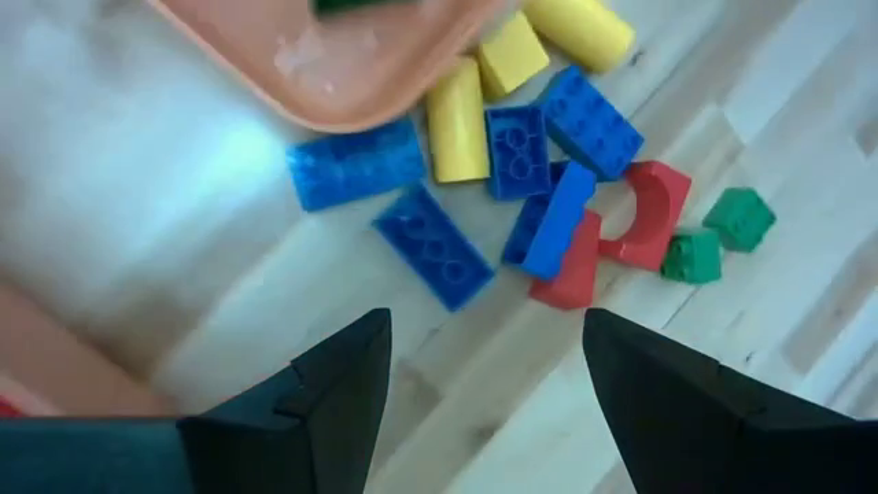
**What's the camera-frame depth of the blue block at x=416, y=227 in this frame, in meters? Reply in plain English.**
The blue block at x=416, y=227 sits 0.230 meters from the camera.

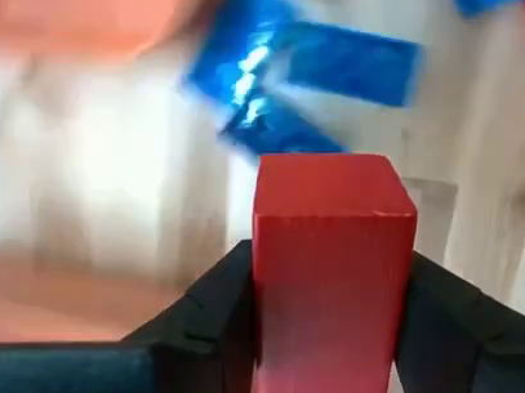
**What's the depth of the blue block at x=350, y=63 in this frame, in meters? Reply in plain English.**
The blue block at x=350, y=63 sits 0.212 meters from the camera.

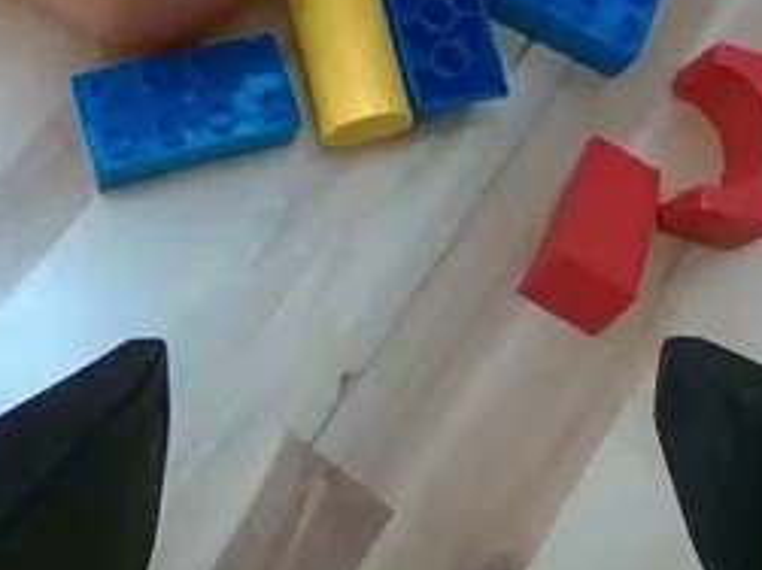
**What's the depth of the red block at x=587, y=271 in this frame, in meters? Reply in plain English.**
The red block at x=587, y=271 sits 0.303 meters from the camera.

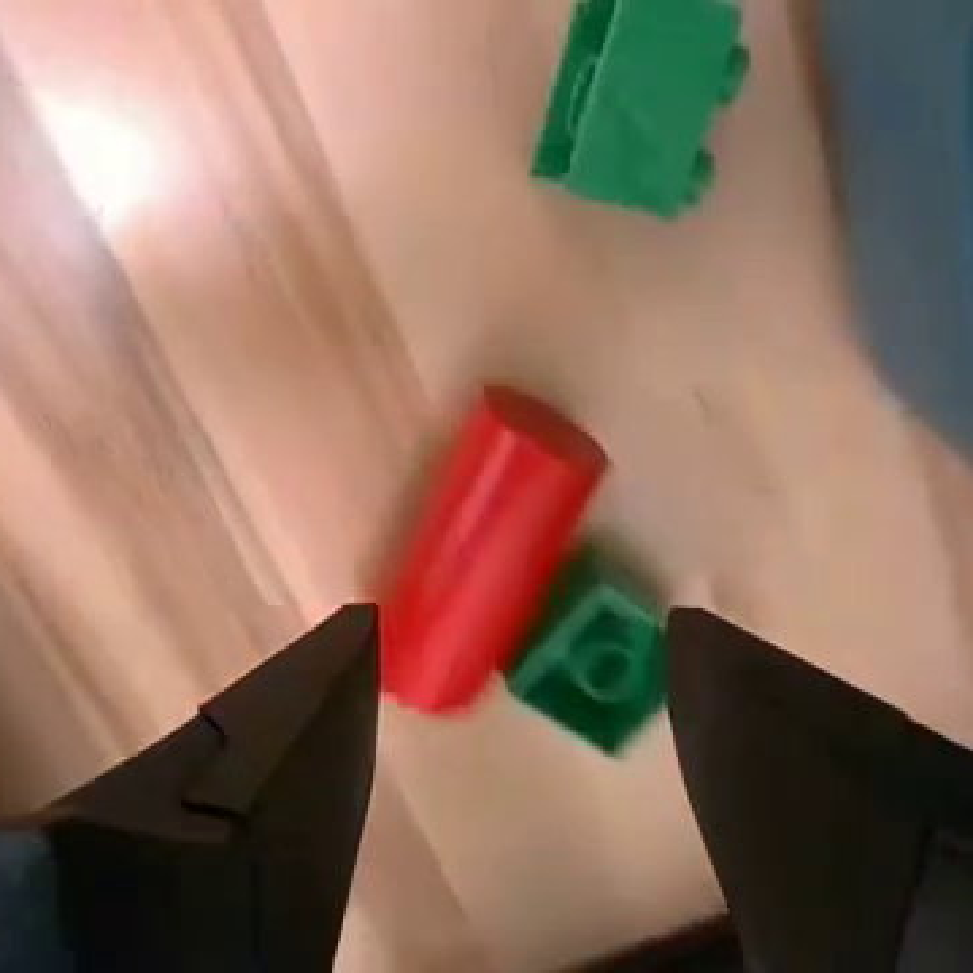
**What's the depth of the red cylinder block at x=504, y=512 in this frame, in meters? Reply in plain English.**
The red cylinder block at x=504, y=512 sits 0.159 meters from the camera.

